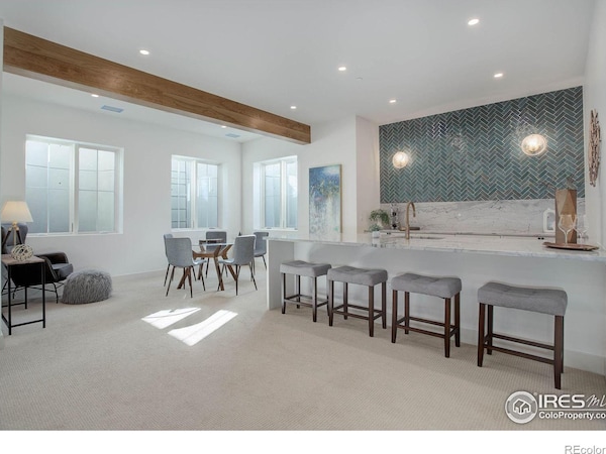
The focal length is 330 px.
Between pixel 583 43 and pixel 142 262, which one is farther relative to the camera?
pixel 142 262

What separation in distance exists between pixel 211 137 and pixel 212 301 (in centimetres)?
441

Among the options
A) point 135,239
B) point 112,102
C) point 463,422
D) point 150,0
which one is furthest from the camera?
point 135,239

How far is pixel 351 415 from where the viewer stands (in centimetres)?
194

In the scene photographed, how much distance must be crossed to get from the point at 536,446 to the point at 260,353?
197 cm

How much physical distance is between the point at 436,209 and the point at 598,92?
118 inches

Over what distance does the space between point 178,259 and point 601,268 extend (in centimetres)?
484

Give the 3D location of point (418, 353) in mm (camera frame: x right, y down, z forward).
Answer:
(984, 1078, 2815)

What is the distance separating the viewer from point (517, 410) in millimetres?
1990

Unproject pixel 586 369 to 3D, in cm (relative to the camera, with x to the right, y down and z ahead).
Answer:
(211, 106, 245)

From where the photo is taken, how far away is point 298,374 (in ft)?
8.07

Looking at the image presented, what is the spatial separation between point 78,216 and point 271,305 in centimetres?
410

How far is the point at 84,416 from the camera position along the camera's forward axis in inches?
76.4

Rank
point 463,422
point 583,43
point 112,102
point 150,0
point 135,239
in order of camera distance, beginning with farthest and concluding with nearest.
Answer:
point 135,239 > point 112,102 > point 583,43 > point 150,0 > point 463,422

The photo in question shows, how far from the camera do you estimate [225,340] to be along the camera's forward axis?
315 cm

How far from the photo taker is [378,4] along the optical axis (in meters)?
2.73

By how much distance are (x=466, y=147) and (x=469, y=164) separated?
0.28 meters

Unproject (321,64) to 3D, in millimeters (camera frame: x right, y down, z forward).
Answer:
(214, -1864, 3795)

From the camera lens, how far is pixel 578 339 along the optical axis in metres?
2.48

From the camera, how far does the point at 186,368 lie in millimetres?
2569

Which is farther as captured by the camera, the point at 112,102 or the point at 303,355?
the point at 112,102

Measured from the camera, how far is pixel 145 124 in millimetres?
6525

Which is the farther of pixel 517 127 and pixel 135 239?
pixel 135 239
